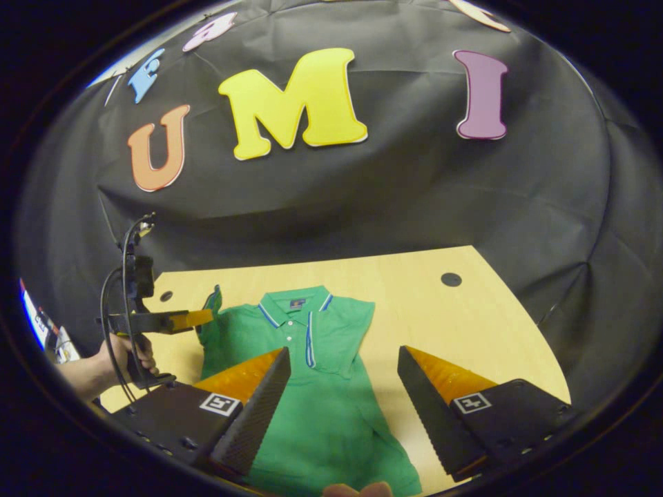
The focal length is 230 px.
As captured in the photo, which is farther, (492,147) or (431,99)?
(492,147)

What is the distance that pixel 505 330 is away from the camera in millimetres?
311

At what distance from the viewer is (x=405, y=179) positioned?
490mm

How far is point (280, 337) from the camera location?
1.301 ft

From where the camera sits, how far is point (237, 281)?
1.897 feet

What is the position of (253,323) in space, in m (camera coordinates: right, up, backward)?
(-0.172, -0.182, -0.433)

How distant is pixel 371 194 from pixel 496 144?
0.369 meters

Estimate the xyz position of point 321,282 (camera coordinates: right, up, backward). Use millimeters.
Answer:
(-25, -95, -540)

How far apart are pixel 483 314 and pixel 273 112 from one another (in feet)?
2.290

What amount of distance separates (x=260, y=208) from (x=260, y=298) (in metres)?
0.274

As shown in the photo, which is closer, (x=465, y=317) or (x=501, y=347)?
(x=501, y=347)

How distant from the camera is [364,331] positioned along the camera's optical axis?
380mm

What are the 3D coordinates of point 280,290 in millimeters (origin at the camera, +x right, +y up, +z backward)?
(-128, -118, -528)

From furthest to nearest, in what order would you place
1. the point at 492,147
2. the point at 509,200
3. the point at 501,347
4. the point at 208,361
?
1. the point at 509,200
2. the point at 492,147
3. the point at 208,361
4. the point at 501,347

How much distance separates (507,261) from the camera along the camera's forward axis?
0.511 meters

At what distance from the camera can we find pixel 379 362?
324 millimetres

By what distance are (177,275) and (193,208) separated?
0.913 ft

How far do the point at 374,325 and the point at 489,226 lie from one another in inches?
18.14

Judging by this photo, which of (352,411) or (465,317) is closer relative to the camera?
(352,411)

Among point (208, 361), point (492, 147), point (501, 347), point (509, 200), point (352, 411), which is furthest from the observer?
point (509, 200)

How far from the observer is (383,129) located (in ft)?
1.358

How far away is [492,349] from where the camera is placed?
286mm

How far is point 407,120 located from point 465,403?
0.527 meters
